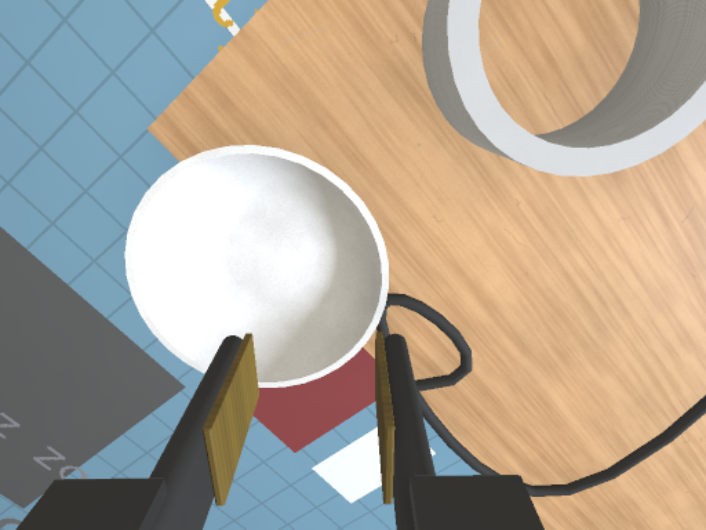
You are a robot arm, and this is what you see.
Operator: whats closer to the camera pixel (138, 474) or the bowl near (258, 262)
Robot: Going with the bowl near (258, 262).
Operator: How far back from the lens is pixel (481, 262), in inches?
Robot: Looks like 8.0 inches.
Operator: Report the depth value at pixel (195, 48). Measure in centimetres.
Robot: Somewhere near 17.1 centimetres.
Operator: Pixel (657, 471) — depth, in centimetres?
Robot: It's roughly 25.3 centimetres from the lens.
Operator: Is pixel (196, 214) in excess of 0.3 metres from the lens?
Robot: Nope
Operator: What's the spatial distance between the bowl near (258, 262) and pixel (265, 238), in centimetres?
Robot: Roughly 1.3 centimetres.
